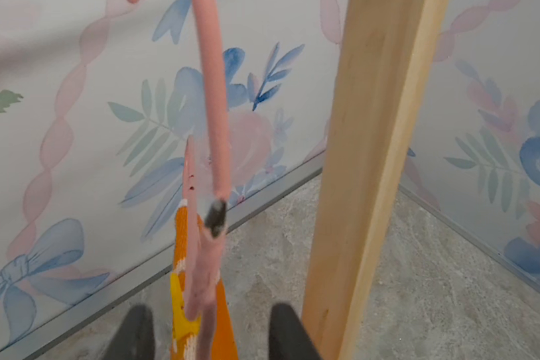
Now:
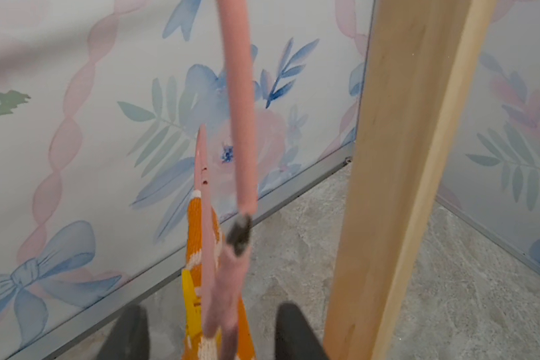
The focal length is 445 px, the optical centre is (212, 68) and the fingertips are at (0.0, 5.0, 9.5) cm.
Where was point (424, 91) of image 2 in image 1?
[381, 92]
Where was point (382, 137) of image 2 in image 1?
[348, 138]
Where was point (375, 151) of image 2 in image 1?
[341, 146]
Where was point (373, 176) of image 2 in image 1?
[340, 169]
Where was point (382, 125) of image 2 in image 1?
[349, 127]
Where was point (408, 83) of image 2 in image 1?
[369, 85]
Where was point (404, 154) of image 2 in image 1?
[366, 149]
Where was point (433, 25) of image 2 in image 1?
[391, 35]
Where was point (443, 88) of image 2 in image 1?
[397, 89]
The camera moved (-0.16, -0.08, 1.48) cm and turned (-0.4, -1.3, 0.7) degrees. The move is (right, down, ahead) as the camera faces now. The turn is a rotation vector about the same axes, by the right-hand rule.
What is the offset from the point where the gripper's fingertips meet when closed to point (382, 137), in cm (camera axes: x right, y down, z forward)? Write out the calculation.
Same point in image 1: (348, 138)
Lens distortion: small
With the camera's turn undone = (348, 138) rotated by (0.4, 1.3, -0.7) degrees = (360, 134)
Disparity in x = 360 − 382 = -22 px
Pixels from centre = 360 − 212 = 148 px
Depth = (focal length × move right − pixels from centre × move ahead) / disparity = (445 × (-0.16) − 148 × 1.48) / (-22) = (-71.2 − 219.04) / (-22) = -290.24 / (-22) = 13.2 cm
Right of the camera ≈ 5.1 cm
Down from the camera ≈ 1.9 cm
Offset = (right, down, depth) − fingertips = (5.1, 1.9, 13.2) − (0.0, 5.0, 9.5) = (5.1, -3.1, 3.7) cm
Is that point where the fingertips would close? no
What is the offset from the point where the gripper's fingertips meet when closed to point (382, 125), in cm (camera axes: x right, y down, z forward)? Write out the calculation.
Same point in image 1: (349, 127)
Lens distortion: small
With the camera's turn undone = (349, 127) rotated by (0.4, 1.3, -0.7) degrees = (361, 123)
Disparity in x = 361 − 382 = -21 px
Pixels from centre = 361 − 212 = 149 px
Depth = (focal length × move right − pixels from centre × move ahead) / disparity = (445 × (-0.16) − 149 × 1.48) / (-21) = (-71.2 − 220.52) / (-21) = -291.72 / (-21) = 13.9 cm
Right of the camera = (x − centre x) × depth / focal length = (382 − 212) × 13.9 / 445 = 5.3 cm
Down from the camera = (y − centre y) × depth / focal length = (125 − 68) × 13.9 / 445 = 1.8 cm
Offset = (right, down, depth) − fingertips = (5.3, 1.8, 13.9) − (0.0, 5.0, 9.5) = (5.3, -3.2, 4.4) cm
Is that point where the fingertips would close? no
